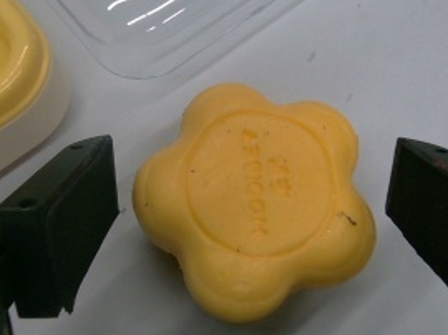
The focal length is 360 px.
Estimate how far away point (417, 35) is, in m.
0.150
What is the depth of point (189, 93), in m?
0.138
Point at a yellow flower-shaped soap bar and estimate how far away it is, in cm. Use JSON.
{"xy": [249, 206], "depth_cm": 8.7}
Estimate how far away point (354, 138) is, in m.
0.098
